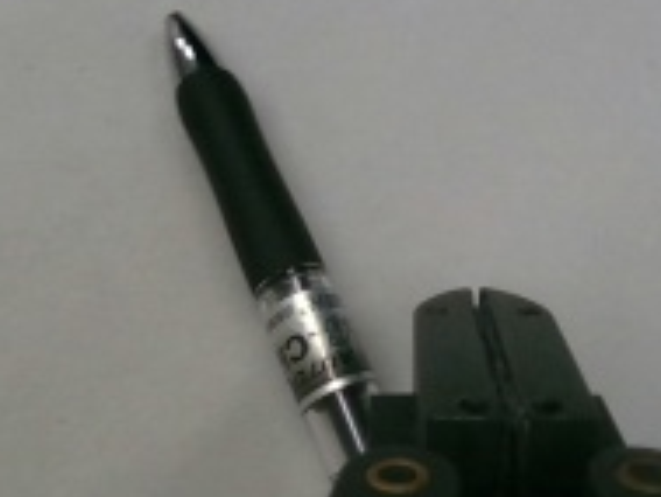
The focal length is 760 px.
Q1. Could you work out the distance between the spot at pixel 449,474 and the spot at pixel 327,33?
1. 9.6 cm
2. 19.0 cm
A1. 1.

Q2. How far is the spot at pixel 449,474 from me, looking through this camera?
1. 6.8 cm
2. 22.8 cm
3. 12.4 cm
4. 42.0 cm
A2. 1.

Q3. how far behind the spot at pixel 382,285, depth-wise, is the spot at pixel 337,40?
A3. 2.1 cm

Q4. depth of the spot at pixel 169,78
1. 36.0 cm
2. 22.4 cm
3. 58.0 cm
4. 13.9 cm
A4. 4.

